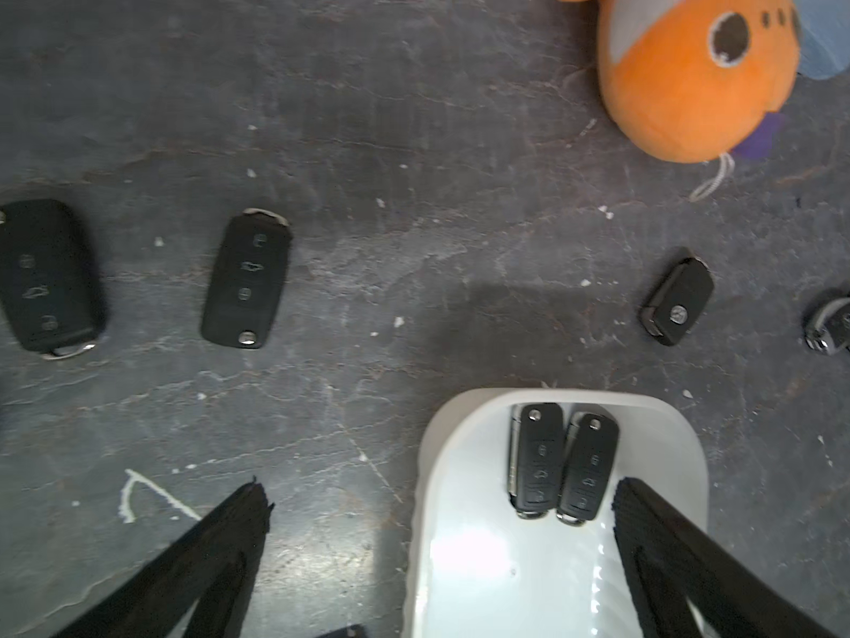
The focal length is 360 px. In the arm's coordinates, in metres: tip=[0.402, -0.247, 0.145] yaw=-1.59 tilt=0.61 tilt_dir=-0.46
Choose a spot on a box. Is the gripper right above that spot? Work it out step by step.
Box: pixel (560, 563)
Going straight down, the gripper lands at: (380, 409)
Gap right in the picture ≈ 0.121 m
Gap up in the picture ≈ -0.103 m
Picture right, in the arm's axes = (cos(yaw), sin(yaw)) = (cos(-1.59), sin(-1.59)) = (-0.019, -1.000)
Picture up, in the arm's axes = (-sin(yaw), cos(yaw)) = (1.000, -0.019)
Move = gap right * picture right + gap up * picture up = 0.121 * (-0.019, -1.000) + (-0.103) * (1.000, -0.019) = (-0.105, -0.119) m
New position = tip + move = (0.402, -0.247) + (-0.105, -0.119) = (0.297, -0.366) m
Distance to move = sqrt((-0.105)^2 + (-0.119)^2) = 0.159 m
Lined up (within 0.02 m)? 0.159 >= 0.02, so no
